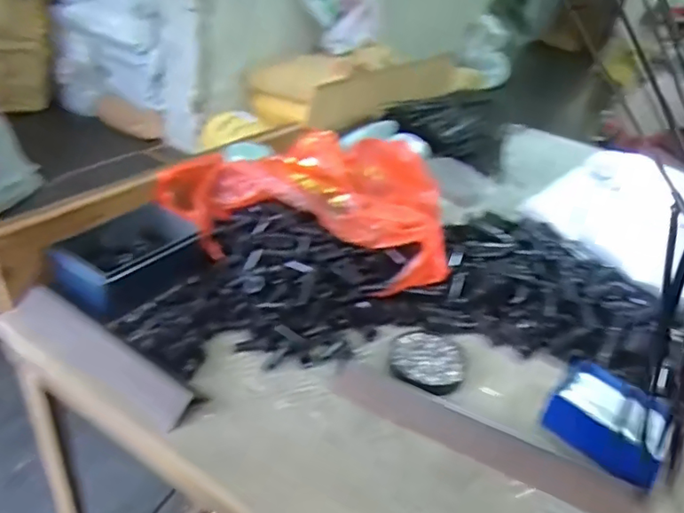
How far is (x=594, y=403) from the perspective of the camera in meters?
0.526

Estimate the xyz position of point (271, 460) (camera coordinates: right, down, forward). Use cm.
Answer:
(-6.3, 18.1, 47.8)

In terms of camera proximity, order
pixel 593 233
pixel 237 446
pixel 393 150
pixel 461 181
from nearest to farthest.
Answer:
pixel 237 446 < pixel 393 150 < pixel 593 233 < pixel 461 181

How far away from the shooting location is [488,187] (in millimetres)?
1058

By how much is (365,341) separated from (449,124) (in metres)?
0.777

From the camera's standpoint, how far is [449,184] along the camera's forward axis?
1.043 meters

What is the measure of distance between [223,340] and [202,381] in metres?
0.059

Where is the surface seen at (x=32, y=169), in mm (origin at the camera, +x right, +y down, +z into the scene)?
(-1455, -406, 2522)

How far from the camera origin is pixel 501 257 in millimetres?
762

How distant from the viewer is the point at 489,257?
2.478 feet

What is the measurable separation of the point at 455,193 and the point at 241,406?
0.666 m

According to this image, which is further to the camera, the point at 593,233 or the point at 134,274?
the point at 593,233

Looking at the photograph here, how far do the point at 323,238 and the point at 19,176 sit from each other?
2.267 meters

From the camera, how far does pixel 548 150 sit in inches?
52.58

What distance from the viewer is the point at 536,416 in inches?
21.75

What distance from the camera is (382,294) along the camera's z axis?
672 mm

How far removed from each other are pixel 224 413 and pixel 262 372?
0.216 ft

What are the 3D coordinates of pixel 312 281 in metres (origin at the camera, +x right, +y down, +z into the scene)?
(-0.034, 0.030, 0.627)

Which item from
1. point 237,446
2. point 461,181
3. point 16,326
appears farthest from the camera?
point 461,181

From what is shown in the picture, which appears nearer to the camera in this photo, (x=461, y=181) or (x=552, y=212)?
(x=552, y=212)

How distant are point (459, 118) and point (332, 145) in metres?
0.658

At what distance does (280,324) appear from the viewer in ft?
1.925

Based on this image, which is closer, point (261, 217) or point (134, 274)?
point (134, 274)
